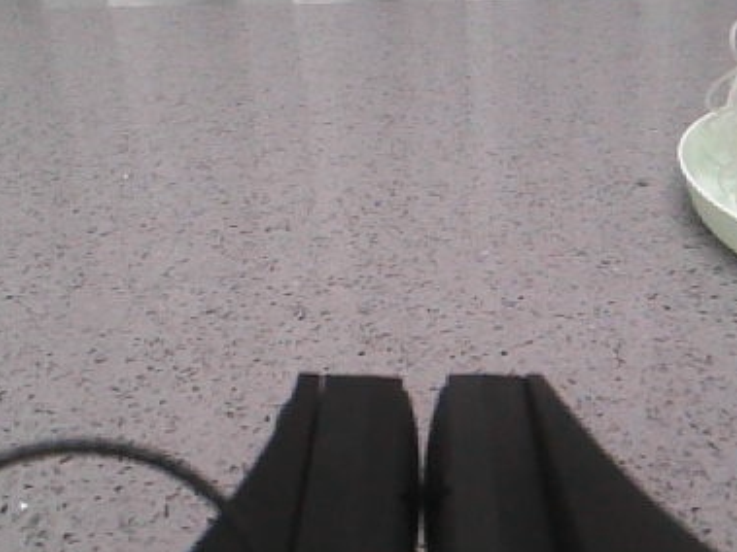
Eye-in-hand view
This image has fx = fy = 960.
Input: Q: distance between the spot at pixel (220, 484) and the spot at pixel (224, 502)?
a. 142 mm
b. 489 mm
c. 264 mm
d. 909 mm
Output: a.
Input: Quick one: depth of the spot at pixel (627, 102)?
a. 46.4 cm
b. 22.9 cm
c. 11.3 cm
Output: a.
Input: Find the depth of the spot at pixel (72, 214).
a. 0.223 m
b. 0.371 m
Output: b.
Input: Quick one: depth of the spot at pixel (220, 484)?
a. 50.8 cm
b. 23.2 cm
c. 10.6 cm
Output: b.
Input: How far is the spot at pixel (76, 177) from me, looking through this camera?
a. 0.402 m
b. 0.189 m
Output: a.
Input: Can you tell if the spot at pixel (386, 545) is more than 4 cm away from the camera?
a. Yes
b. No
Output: a.
